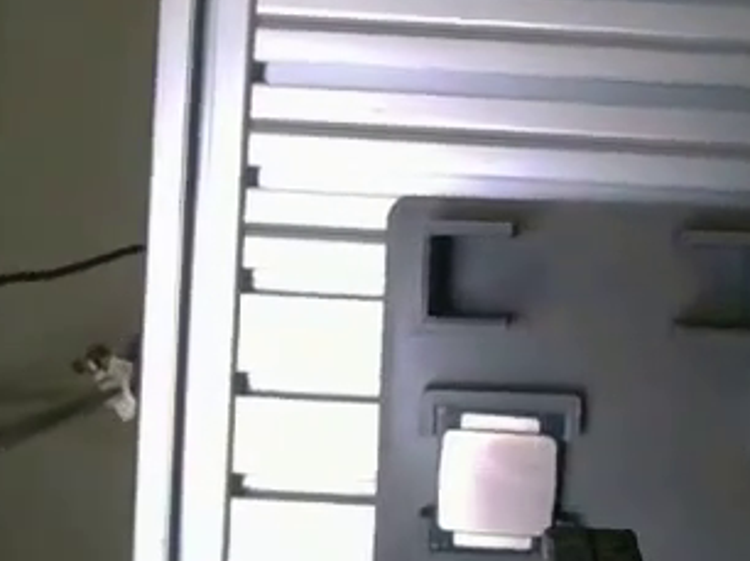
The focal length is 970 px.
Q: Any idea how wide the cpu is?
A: about 4.3 centimetres
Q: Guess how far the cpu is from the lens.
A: about 35.2 centimetres
